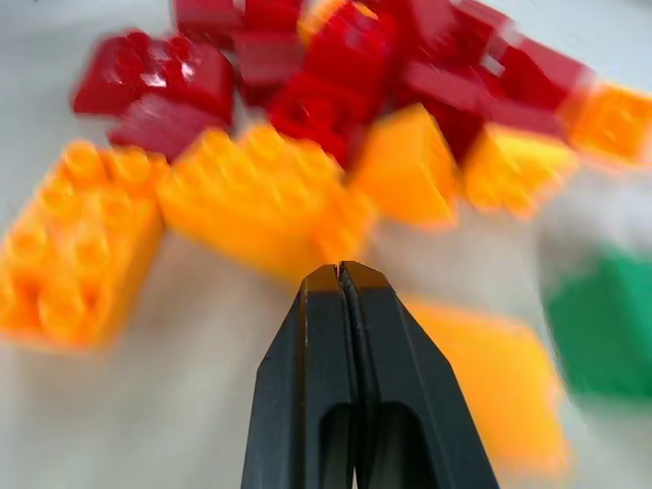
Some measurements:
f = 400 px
- Find the distance between the surface at (527,358) and the camera. Answer in inches.
- 3.9in.
- Say the depth of the surface at (175,25). Answer in inches.
- 6.7in.
- how far away is the surface at (249,22) from the camera in this shot
Answer in inches.
- 6.9in.
